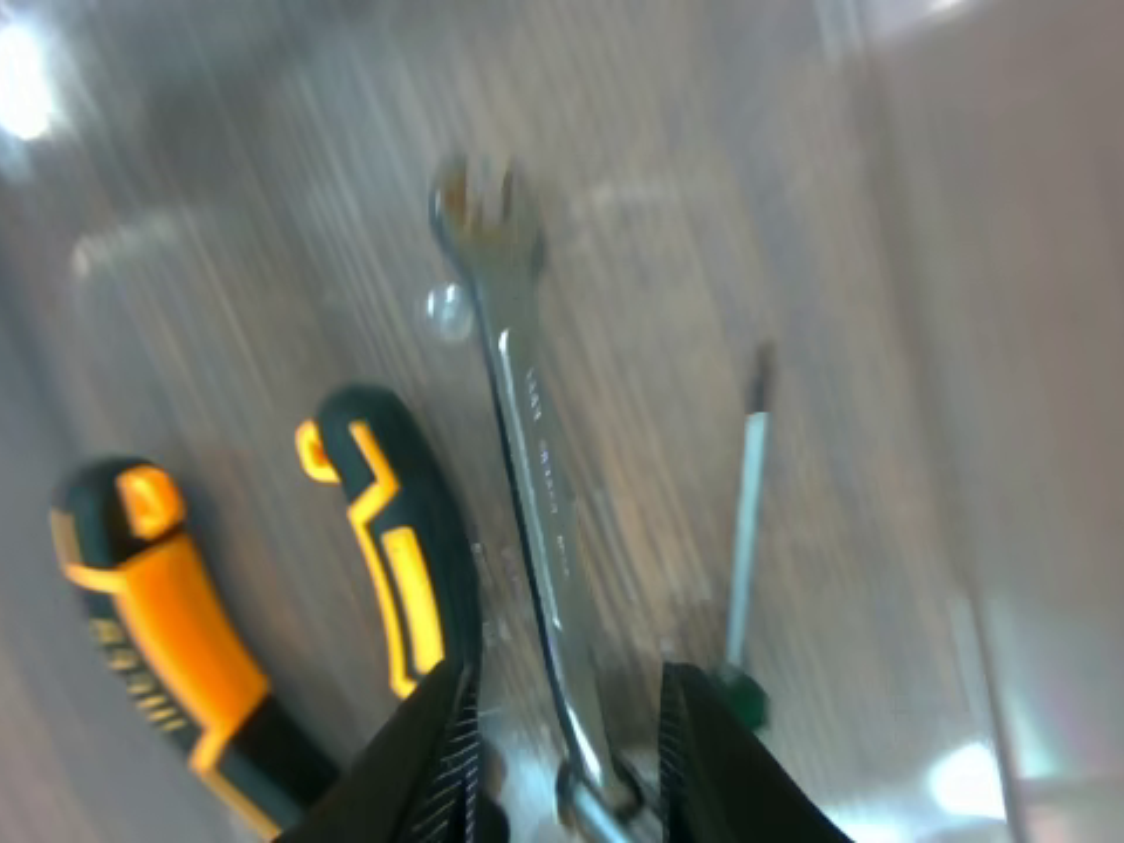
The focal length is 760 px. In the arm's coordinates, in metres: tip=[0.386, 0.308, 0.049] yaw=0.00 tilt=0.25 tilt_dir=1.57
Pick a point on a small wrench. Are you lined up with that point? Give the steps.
Small wrench: pixel (485, 221)
Going straight down, the gripper lands at: (570, 540)
Gap right in the image ~ -0.016 m
Gap up in the image ~ 0.062 m
Image right, in the arm's axes = (cos(yaw), sin(yaw)) = (cos(0.00), sin(0.00)) = (1.000, 0.000)
Image up, in the arm's axes = (-sin(yaw), cos(yaw)) = (0.000, 1.000)
Move = gap right * image right + gap up * image up = -0.016 * (1.000, 0.000) + 0.062 * (0.000, 1.000) = (-0.016, 0.062) m
Target = tip + move = (0.386, 0.308) + (-0.016, 0.062) = (0.370, 0.370) m
Distance to move = sqrt((-0.016)**2 + 0.062**2) = 0.064 m
Lined up (within 0.02 m)? 0.064 >= 0.02, so no
